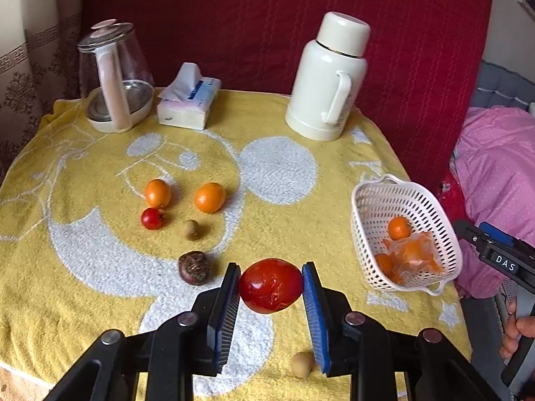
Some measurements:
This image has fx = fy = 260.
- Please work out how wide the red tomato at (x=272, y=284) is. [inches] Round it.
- 1 in
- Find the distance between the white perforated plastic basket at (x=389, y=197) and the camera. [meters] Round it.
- 0.37 m
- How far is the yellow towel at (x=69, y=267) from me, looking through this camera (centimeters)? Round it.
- 25 cm
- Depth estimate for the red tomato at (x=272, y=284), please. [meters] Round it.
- 0.11 m
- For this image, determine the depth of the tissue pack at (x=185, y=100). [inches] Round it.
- 17 in
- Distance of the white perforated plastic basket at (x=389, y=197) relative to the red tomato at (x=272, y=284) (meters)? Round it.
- 0.32 m
